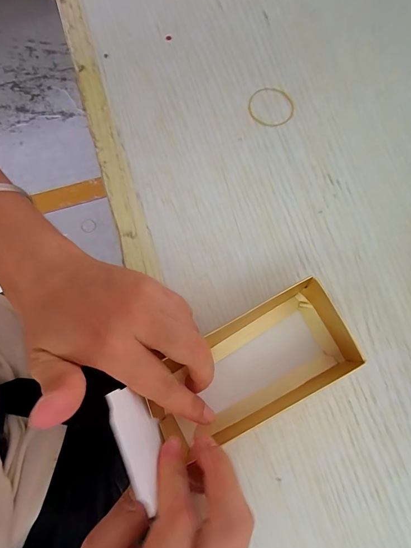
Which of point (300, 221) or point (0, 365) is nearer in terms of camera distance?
point (300, 221)

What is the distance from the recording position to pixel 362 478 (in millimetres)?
187

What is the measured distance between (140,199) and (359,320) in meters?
0.177

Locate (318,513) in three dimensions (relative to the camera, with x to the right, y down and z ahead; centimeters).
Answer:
(6.7, 14.2, 18.3)

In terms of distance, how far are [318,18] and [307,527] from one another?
37.9 centimetres

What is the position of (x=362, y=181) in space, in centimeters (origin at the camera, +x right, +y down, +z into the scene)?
(11.9, -7.0, 23.5)

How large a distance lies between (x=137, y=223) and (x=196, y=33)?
6.94 inches

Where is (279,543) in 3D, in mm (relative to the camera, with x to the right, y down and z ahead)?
(43, 157, 181)

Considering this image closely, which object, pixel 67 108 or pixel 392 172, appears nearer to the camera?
pixel 392 172

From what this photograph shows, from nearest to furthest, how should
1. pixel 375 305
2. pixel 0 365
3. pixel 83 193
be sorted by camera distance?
pixel 375 305 → pixel 0 365 → pixel 83 193

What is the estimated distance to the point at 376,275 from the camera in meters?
0.217

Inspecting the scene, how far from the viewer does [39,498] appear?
11.08 inches

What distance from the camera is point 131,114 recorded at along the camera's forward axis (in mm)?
243

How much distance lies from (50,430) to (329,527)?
0.247 metres

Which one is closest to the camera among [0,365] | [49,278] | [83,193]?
[49,278]

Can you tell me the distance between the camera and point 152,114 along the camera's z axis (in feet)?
0.787

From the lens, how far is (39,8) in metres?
1.138

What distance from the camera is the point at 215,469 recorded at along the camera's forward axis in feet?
0.477

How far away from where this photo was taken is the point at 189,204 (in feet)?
0.743

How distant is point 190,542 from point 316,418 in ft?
0.343

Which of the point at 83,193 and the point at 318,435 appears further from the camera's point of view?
the point at 83,193

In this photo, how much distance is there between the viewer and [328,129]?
0.245 meters

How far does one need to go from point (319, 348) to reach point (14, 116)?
1.280 meters
